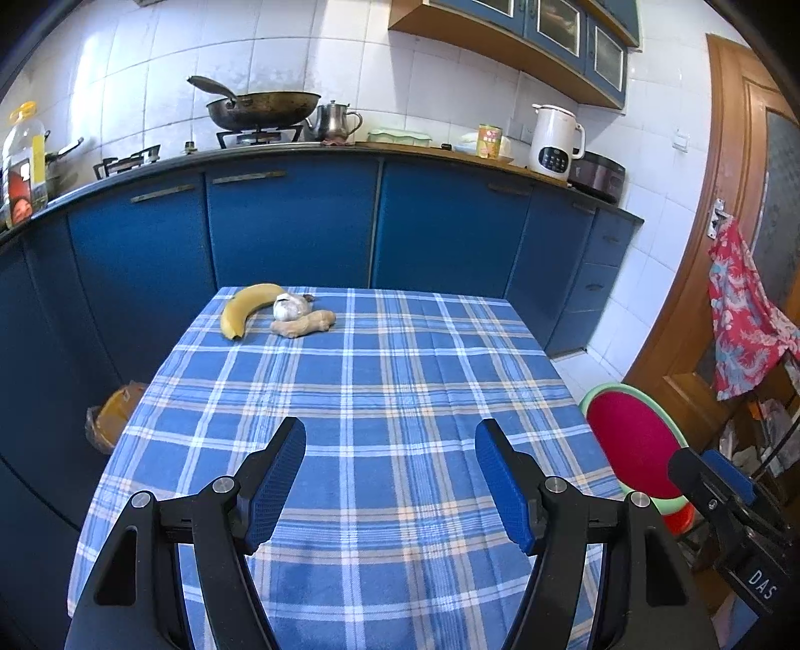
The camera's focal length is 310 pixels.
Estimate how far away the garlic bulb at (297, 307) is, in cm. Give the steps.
True size: about 5.9 cm
Opposite edges: (272, 307), (312, 307)
Apparent size = 312 - 272 = 40 px
Depth = focal length * true size / apparent size = 310 * 5.9 / 40 = 45.7 cm
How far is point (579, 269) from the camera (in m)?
1.05
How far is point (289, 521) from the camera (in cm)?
20.9
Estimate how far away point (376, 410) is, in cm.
32.4
